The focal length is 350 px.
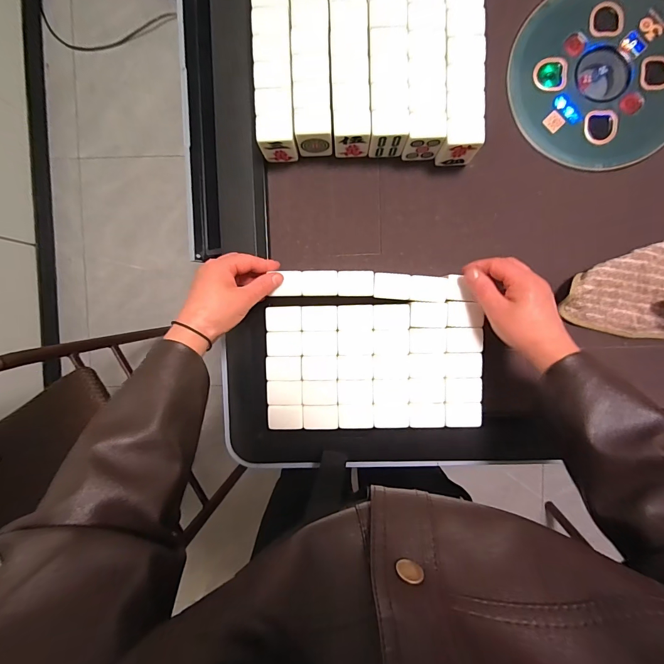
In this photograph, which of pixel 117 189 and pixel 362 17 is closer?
pixel 362 17

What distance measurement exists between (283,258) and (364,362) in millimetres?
178

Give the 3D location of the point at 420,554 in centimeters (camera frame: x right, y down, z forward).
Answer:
(5.1, 12.8, 20.3)

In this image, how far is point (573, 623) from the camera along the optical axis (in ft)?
0.541

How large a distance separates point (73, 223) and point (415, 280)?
1612 mm

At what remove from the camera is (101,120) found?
1426 millimetres

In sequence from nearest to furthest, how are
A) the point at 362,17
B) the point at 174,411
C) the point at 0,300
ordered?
the point at 174,411 → the point at 362,17 → the point at 0,300

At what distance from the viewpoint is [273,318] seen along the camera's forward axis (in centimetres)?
41.9

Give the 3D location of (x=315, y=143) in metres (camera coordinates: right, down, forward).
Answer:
(-0.020, -0.236, 0.439)

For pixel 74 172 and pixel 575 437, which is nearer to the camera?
pixel 575 437

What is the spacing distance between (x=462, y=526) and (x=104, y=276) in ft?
5.262

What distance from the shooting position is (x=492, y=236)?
45.8 centimetres

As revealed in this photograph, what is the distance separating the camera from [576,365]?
0.332 meters

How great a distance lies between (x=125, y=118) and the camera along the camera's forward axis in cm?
140.8

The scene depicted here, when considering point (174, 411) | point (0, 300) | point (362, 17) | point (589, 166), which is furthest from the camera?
point (0, 300)

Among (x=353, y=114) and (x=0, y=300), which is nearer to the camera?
(x=353, y=114)

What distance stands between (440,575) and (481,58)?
1.641 feet

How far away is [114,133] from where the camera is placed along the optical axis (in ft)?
4.678

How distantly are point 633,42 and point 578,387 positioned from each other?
18.19 inches

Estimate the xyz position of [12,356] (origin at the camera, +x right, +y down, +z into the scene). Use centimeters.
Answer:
(-67.7, 5.1, 74.4)

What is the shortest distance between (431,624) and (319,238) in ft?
1.346

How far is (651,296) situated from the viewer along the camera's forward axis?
0.449 m

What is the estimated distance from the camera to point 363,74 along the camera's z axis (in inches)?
16.01
